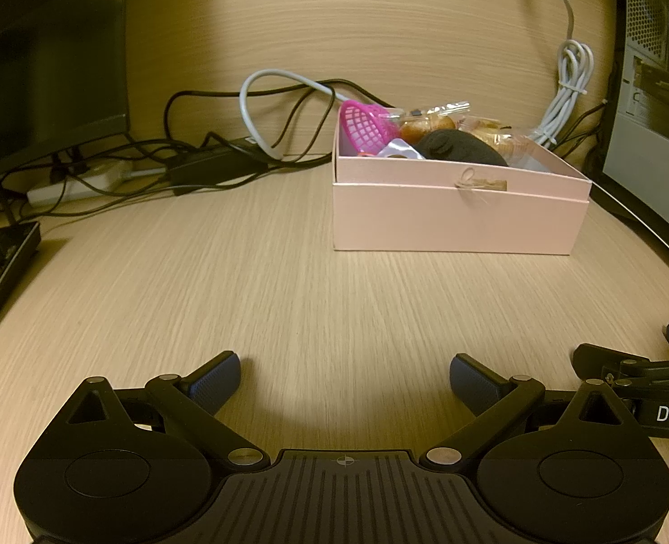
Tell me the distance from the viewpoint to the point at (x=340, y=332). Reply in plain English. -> The camera sees the point at (x=340, y=332) at a depth of 180 mm.
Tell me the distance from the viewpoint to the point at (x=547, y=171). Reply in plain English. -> The camera sees the point at (x=547, y=171) at a depth of 258 mm.
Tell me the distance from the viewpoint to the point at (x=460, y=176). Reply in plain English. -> The camera sees the point at (x=460, y=176) at a depth of 208 mm.
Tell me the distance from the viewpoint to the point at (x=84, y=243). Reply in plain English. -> The camera sees the point at (x=84, y=243) at a depth of 258 mm.
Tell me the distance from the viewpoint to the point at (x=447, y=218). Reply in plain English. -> The camera sees the point at (x=447, y=218) at a depth of 225 mm.
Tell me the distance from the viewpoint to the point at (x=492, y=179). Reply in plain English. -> The camera sees the point at (x=492, y=179) at a depth of 209 mm.
